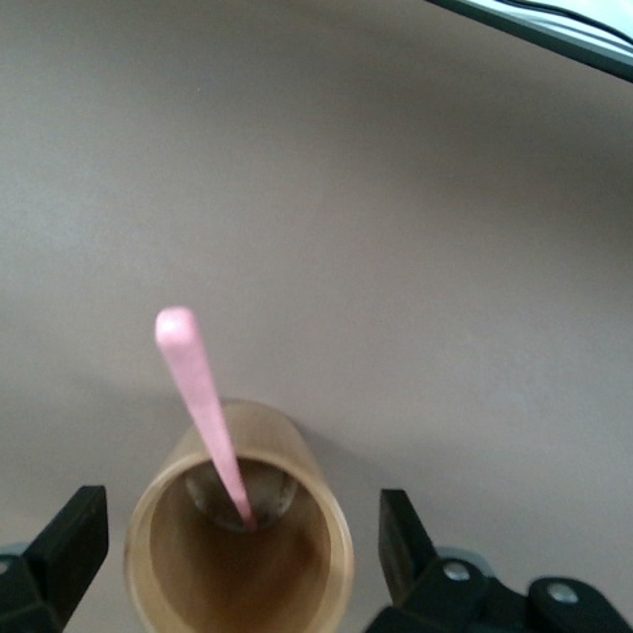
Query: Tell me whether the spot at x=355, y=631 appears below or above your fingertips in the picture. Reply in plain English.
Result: The spot at x=355, y=631 appears below the fingertips in the picture.
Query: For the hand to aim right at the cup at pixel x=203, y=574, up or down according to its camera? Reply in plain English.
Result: Go down.
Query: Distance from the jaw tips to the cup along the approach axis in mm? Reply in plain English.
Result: Estimated 60 mm.
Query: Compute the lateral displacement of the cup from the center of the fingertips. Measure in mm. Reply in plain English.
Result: 24 mm to the left to line up with the cup.
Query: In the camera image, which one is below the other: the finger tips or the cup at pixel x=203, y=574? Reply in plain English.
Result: The cup at pixel x=203, y=574 appears below the finger tips in the camera image.
